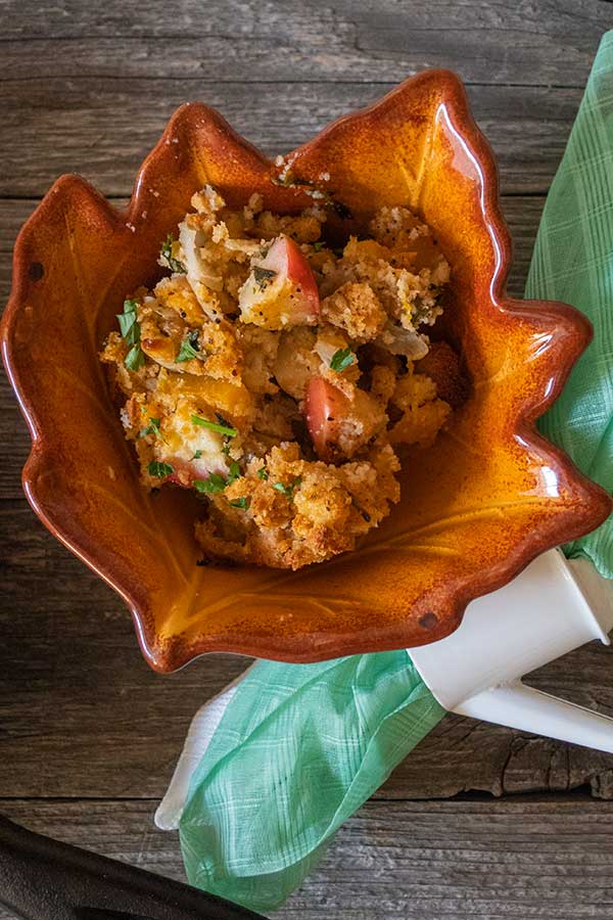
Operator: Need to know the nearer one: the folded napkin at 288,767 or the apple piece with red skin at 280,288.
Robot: The apple piece with red skin is closest.
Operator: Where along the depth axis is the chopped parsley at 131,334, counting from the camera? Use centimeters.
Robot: Roughly 43.0 centimeters.
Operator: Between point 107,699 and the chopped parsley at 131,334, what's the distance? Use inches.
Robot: Approximately 5.9 inches.
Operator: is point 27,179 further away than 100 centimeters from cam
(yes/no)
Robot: No
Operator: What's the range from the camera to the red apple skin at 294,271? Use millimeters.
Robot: 417 millimeters.
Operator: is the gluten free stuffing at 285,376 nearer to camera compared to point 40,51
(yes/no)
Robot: Yes
